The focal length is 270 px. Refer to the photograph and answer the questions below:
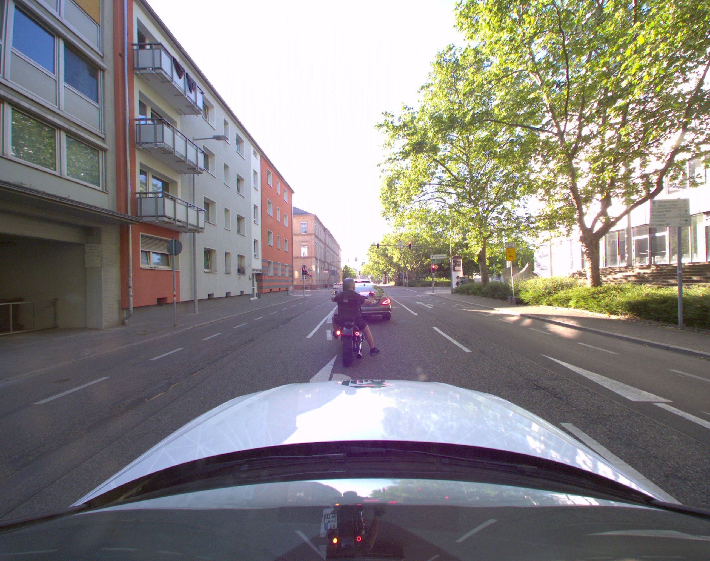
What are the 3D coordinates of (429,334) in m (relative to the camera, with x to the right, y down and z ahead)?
(1.93, 1.51, 7.40)

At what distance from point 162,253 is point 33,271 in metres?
3.79

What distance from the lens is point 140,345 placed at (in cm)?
708

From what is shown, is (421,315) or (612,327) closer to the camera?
(612,327)

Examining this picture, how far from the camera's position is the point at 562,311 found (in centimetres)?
1107

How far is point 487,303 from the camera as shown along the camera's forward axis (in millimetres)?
15772

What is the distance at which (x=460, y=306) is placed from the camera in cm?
1501

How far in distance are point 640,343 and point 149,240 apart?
54.0 ft

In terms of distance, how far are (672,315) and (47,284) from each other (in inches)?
776

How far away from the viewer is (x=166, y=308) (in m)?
11.7

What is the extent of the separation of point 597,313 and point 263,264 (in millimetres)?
21421

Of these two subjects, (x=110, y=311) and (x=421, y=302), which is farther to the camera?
(x=421, y=302)

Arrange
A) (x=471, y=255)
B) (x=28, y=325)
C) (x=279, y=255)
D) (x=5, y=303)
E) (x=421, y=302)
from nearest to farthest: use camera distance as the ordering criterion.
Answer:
(x=5, y=303)
(x=28, y=325)
(x=421, y=302)
(x=471, y=255)
(x=279, y=255)

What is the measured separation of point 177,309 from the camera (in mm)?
12380

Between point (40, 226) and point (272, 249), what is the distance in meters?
17.2

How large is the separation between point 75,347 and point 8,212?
396 centimetres

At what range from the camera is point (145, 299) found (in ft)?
33.9

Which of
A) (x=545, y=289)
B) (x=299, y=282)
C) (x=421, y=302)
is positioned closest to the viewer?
(x=545, y=289)

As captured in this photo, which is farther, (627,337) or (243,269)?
(243,269)

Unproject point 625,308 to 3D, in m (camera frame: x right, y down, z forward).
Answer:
(8.92, 0.98, 8.93)

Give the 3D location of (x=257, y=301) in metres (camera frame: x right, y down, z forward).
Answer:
(-8.08, 1.74, 20.98)

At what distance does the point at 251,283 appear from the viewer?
20.1 metres

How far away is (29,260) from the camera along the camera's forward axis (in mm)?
9092
